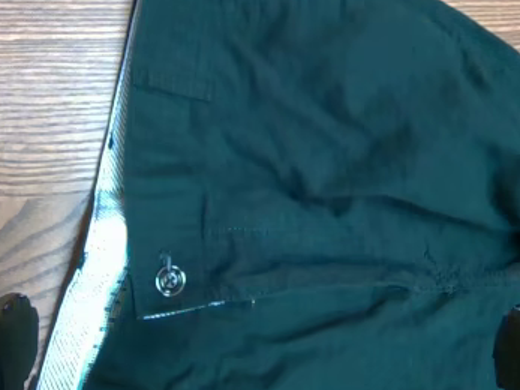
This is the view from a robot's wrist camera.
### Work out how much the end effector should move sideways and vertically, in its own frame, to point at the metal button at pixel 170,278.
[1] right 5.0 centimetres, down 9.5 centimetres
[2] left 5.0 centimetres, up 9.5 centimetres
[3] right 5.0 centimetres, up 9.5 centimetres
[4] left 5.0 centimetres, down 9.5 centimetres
4

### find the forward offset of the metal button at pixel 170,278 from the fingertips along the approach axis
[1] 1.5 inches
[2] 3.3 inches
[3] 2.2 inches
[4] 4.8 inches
4

